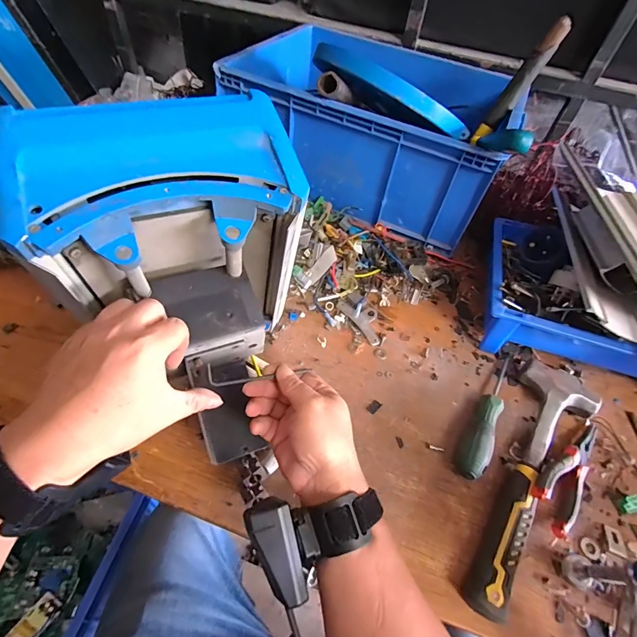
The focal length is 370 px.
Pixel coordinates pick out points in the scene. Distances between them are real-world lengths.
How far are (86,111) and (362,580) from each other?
1.335ft

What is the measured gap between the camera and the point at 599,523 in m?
0.40

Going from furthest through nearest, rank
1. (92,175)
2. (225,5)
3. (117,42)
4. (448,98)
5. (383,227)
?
(117,42) → (225,5) → (448,98) → (383,227) → (92,175)

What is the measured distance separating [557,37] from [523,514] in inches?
25.17

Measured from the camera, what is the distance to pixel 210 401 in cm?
30.4

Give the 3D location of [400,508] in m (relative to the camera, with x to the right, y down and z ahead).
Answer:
(0.089, 0.204, 0.397)

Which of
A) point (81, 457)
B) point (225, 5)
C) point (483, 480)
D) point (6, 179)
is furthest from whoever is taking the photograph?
point (225, 5)

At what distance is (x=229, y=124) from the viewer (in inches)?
12.29

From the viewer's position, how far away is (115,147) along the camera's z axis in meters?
0.29

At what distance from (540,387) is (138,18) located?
1687mm

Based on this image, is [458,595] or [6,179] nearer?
[6,179]

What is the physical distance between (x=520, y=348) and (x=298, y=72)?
2.279 ft

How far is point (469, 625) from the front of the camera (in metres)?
0.34

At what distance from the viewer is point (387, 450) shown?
1.420ft

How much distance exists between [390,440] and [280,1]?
3.219 feet

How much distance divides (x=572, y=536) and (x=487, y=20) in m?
0.91

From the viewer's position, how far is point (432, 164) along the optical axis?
54.7cm

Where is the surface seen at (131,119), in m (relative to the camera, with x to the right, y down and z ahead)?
(-0.151, -0.161, 0.298)

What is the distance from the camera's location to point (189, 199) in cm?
28.8

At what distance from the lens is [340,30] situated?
79.4cm

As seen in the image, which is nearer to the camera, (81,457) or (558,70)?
(81,457)

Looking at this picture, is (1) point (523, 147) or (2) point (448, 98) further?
(2) point (448, 98)

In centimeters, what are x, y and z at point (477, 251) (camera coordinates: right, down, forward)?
(27.9, -11.8, 64.7)
